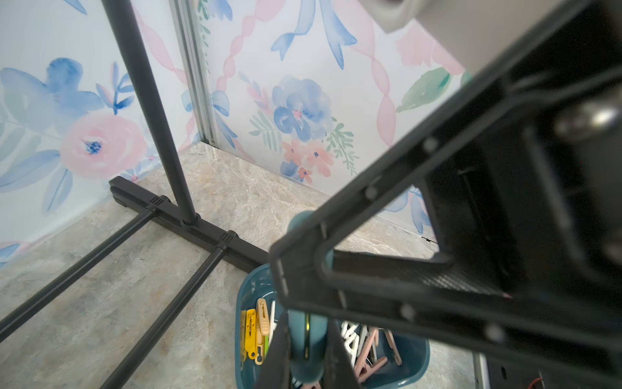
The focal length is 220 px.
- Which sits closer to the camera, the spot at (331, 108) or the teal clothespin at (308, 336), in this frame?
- the teal clothespin at (308, 336)
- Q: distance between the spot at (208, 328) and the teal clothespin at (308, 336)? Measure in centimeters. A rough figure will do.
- approx. 31 centimeters
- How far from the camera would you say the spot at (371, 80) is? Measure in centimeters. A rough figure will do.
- approx. 40 centimeters
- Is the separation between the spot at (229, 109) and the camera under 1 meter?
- yes
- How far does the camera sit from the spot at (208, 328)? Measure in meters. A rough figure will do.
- approx. 0.32 meters
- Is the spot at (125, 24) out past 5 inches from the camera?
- yes
